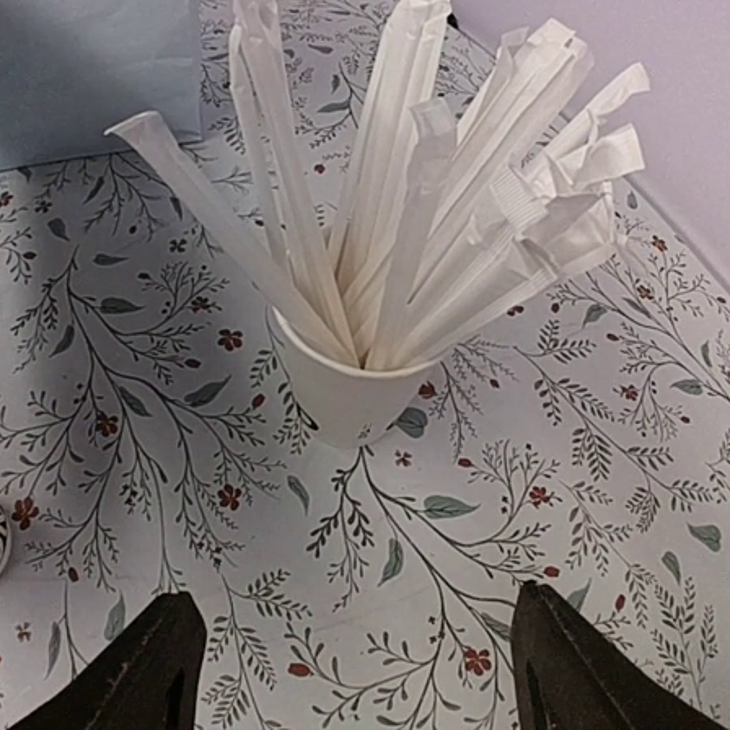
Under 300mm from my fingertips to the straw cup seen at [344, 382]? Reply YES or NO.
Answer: YES
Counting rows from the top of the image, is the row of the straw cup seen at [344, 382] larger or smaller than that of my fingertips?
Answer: smaller
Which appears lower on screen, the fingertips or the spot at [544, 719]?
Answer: the spot at [544, 719]
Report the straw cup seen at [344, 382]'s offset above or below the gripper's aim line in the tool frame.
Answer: down by 28mm
